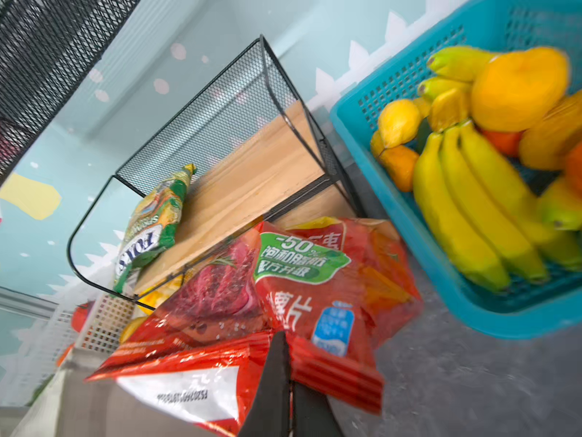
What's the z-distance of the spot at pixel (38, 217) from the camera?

514 mm

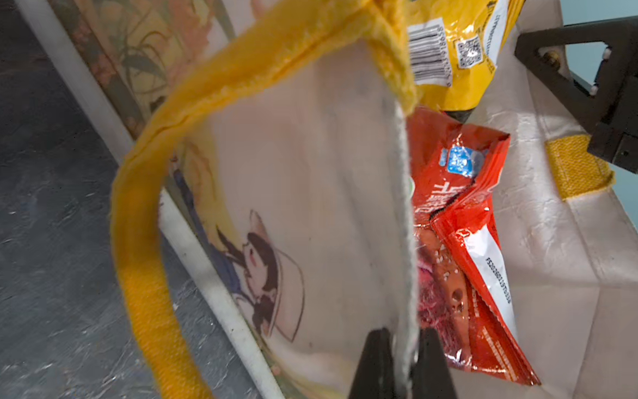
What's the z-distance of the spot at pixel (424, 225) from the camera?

186 mm

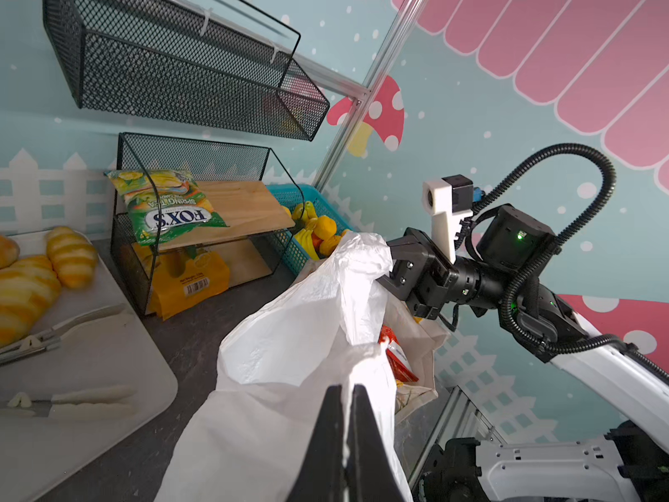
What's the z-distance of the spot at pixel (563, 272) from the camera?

606 mm

